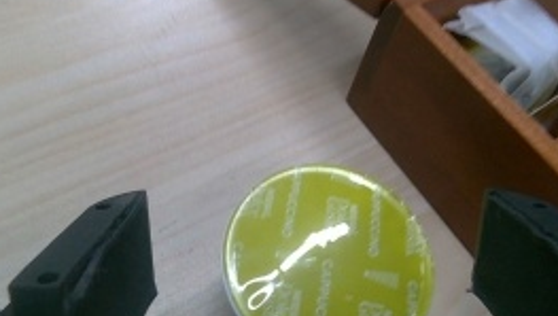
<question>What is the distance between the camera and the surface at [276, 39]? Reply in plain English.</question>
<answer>From the lens, the surface at [276, 39] is about 19.9cm away.</answer>
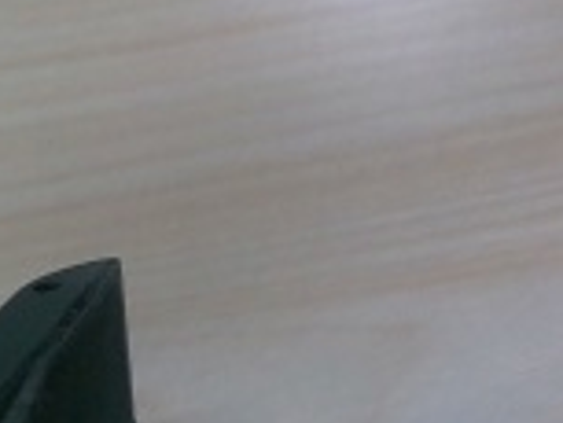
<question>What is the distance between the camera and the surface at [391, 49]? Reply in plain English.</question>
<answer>From the lens, the surface at [391, 49] is about 16.8cm away.</answer>
